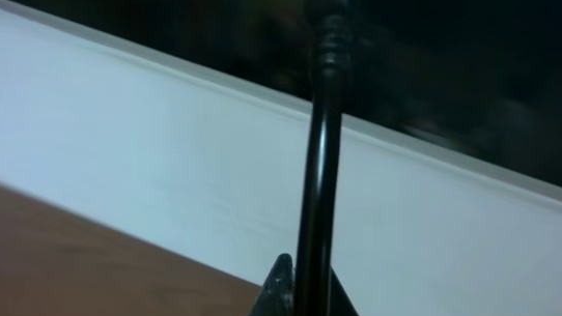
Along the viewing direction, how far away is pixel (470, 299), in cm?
approx. 60.2 cm
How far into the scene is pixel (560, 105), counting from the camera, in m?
approx. 0.517 m
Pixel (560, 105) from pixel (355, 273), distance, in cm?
approx. 44.4 cm
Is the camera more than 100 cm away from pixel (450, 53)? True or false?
false
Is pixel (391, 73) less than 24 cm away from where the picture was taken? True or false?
false
